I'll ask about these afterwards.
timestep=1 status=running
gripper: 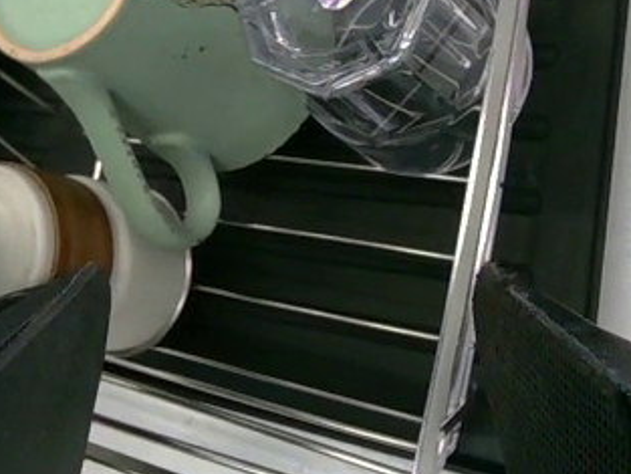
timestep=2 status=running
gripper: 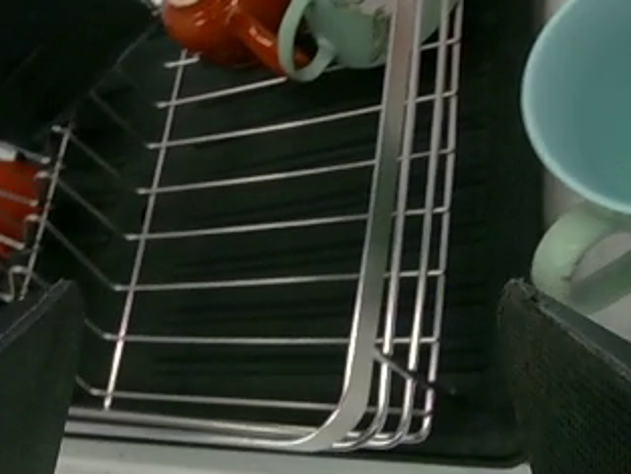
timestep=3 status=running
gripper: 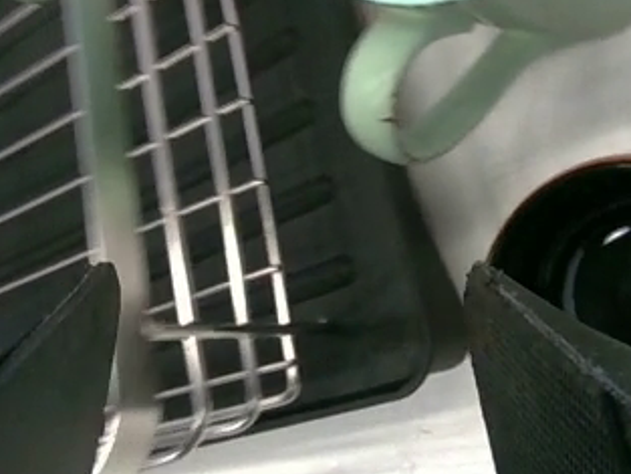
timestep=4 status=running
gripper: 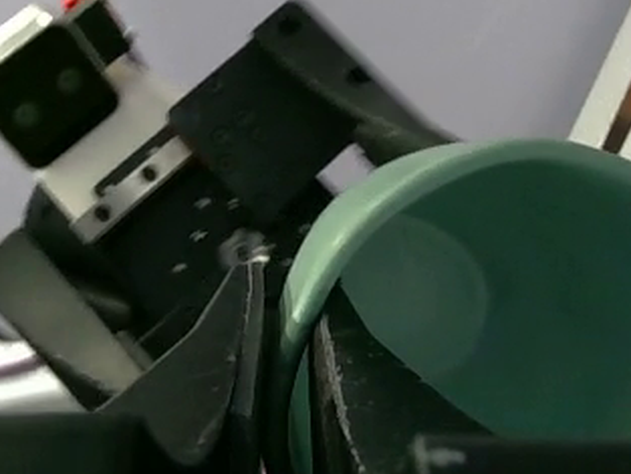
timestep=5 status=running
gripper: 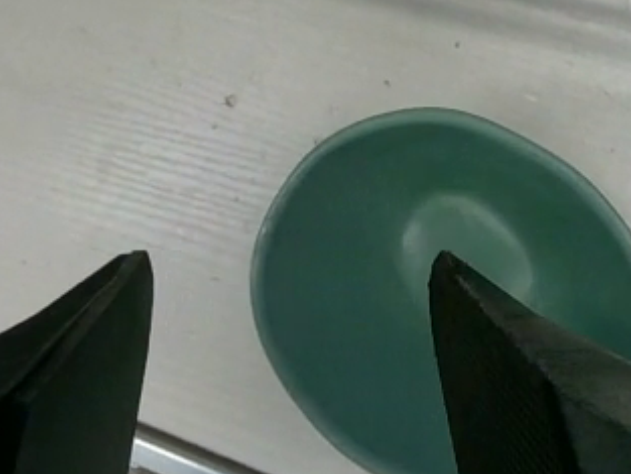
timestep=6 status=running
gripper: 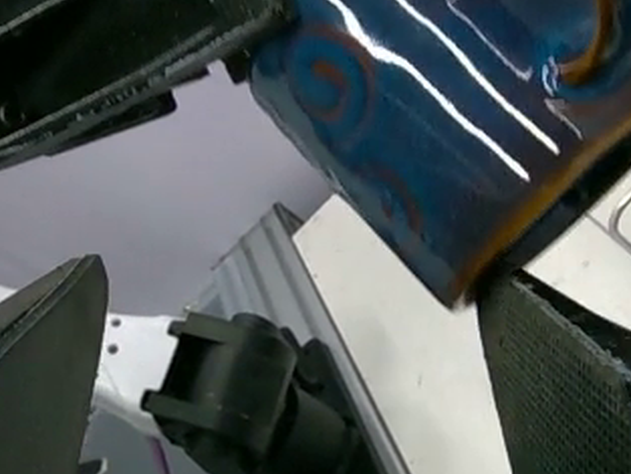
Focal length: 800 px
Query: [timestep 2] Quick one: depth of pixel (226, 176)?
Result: 47.7 centimeters
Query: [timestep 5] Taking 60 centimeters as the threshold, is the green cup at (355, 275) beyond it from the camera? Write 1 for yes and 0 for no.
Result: 0
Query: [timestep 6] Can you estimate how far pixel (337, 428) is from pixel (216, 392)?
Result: 10.9 centimeters
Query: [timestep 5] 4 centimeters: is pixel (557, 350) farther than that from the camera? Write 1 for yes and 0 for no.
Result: 1
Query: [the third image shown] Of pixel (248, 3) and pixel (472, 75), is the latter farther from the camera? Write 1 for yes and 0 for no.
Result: 0
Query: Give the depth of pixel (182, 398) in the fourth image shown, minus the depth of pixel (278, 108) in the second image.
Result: -38.7 centimeters
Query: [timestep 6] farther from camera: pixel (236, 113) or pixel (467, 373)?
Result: Pixel (236, 113)
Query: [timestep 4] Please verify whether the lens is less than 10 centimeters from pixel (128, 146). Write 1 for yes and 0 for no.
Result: 0
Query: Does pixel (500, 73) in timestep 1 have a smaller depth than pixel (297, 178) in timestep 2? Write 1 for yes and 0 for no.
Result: 1
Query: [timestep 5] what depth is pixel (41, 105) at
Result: 26.5 centimeters
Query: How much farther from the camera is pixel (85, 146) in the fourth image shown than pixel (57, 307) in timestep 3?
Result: 15.4 centimeters
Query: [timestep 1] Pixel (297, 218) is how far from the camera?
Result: 35.2 centimeters
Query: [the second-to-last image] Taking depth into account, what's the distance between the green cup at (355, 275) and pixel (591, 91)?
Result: 8.3 centimeters
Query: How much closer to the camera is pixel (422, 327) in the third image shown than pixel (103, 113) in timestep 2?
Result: 31.5 centimeters
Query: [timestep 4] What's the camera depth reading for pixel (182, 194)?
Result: 26.0 centimeters
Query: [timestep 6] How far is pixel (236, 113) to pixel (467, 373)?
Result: 32.8 centimeters
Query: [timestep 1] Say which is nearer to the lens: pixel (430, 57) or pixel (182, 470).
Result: Pixel (430, 57)
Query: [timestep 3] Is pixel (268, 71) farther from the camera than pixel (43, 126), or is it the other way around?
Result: Pixel (43, 126)
